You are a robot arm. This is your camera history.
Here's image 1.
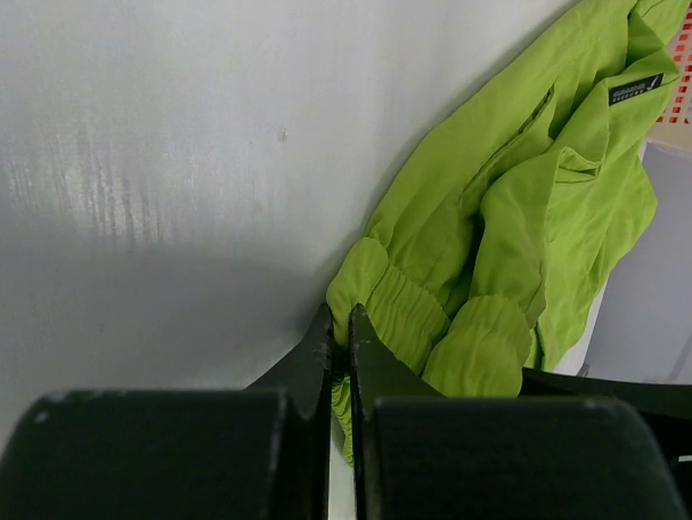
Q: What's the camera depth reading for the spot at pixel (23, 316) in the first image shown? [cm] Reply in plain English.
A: The spot at pixel (23, 316) in the first image shown appears at a camera distance of 8.2 cm.
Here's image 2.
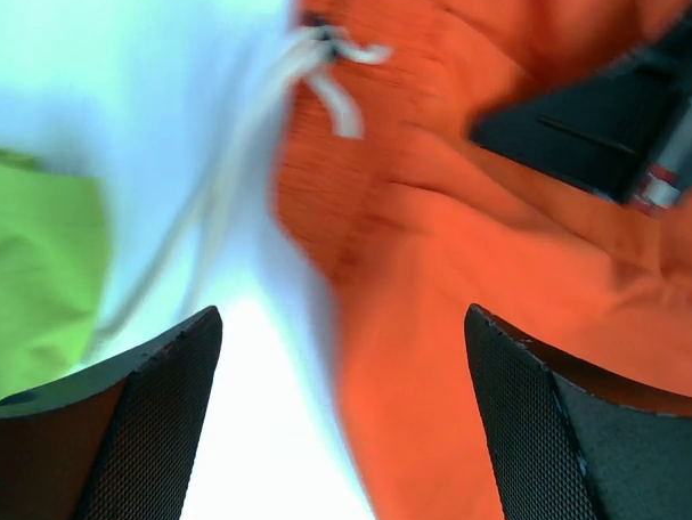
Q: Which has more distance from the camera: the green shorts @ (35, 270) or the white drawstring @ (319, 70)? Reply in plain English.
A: Of the pair the white drawstring @ (319, 70) and the green shorts @ (35, 270), the one farther out is the white drawstring.
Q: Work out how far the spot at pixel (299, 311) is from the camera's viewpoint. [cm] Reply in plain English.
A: The camera is separated from the spot at pixel (299, 311) by 23.9 cm.
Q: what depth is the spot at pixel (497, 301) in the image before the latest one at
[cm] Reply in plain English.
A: Relative to the camera, the spot at pixel (497, 301) in the image before the latest one sits at a depth of 17.1 cm.
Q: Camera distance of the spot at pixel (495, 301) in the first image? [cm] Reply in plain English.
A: The spot at pixel (495, 301) in the first image has a depth from the camera of 17.1 cm.
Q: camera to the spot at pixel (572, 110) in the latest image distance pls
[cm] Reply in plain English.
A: The z-distance from the camera to the spot at pixel (572, 110) in the latest image is 21.9 cm.
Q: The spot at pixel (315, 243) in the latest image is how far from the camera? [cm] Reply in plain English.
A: Seen from the camera, the spot at pixel (315, 243) in the latest image lies at a depth of 21.9 cm.
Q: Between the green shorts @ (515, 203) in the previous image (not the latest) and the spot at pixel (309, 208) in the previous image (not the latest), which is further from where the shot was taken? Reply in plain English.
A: Given the spot at pixel (309, 208) in the previous image (not the latest) and the green shorts @ (515, 203) in the previous image (not the latest), the farther one from the lens is the green shorts @ (515, 203) in the previous image (not the latest).
